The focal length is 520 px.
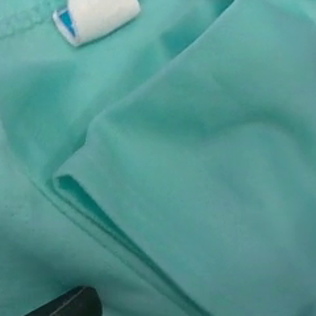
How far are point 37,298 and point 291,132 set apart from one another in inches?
3.83

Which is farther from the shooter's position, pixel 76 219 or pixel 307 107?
pixel 307 107

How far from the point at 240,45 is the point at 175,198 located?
0.055 m

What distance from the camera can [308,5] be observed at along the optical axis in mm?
198

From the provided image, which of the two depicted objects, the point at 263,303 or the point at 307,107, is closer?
the point at 263,303

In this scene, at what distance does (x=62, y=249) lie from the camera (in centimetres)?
14.7

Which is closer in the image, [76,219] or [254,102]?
[76,219]

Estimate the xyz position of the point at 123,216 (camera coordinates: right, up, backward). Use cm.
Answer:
(-1.0, -1.7, -15.1)

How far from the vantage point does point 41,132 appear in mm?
162

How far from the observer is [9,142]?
15.6 centimetres

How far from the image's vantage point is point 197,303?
152 mm

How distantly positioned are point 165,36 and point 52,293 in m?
0.094

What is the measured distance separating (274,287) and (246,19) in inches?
3.56

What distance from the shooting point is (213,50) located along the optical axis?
16.8cm

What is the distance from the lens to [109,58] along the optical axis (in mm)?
180

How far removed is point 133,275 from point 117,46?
78 mm

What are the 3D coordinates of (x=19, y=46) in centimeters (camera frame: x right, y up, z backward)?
(-4.1, 3.3, -17.1)

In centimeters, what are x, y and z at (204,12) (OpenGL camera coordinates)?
(1.7, 5.1, -18.7)

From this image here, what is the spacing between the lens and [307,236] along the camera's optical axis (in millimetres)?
171

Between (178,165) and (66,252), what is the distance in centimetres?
4.2

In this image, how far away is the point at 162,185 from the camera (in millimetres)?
158
